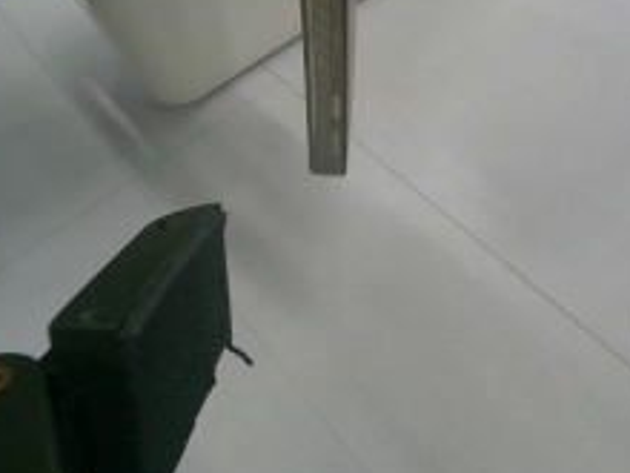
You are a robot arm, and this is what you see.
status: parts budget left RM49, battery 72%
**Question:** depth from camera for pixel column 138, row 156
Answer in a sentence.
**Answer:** From where the picture was taken, pixel column 138, row 156 is about 32.8 centimeters away.

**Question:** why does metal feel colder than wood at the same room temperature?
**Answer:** metal conducts heat away from your skin faster than wood does.

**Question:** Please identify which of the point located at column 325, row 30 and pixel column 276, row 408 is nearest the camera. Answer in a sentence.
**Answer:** Comparing the point located at column 325, row 30 and pixel column 276, row 408, the smaller distance from the camera belongs to the point located at column 325, row 30.

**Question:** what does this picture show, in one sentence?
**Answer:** it shows a dark gripper part and a narrow greyish strip above a pale surface with thin lines, with a rounded off-white object at the top.

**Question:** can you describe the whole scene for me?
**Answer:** the view looks down at a pale, smooth surface crossed by thin straight seams. a dark, blocky gripper part comes in from the lower left, and a narrow greyish-brown strip hangs down from the top. the rounded corner of an off-white object shows near the top left.

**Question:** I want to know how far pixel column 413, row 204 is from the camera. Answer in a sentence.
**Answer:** The distance from the camera to pixel column 413, row 204 is 26.8 centimeters.

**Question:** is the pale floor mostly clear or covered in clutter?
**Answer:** mostly clear

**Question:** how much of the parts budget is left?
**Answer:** there's RM49 left in the parts budget.

